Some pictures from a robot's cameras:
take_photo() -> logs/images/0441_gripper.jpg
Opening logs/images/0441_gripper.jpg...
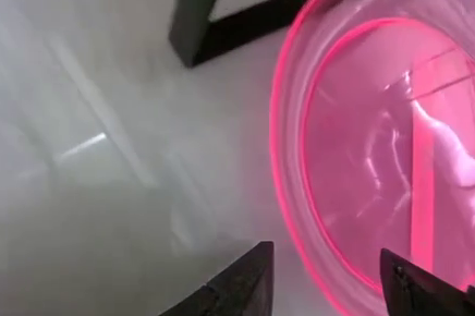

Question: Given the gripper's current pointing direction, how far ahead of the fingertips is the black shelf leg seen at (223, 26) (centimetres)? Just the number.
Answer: 3.0

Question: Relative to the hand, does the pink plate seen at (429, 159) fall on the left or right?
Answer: right

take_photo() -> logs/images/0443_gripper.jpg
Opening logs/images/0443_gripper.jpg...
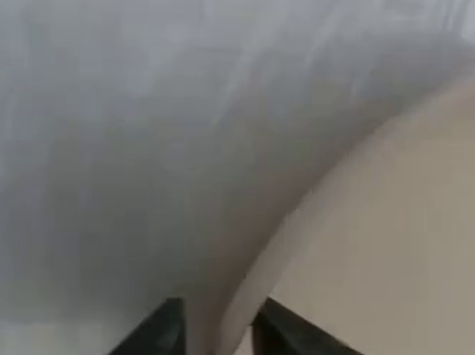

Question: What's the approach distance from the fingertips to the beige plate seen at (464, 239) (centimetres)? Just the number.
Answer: 3.2

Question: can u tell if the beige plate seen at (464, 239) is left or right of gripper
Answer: right

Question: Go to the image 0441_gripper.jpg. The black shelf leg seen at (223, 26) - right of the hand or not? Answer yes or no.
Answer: no

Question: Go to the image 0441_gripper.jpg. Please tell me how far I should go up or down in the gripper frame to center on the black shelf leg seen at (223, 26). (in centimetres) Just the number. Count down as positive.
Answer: -6.6

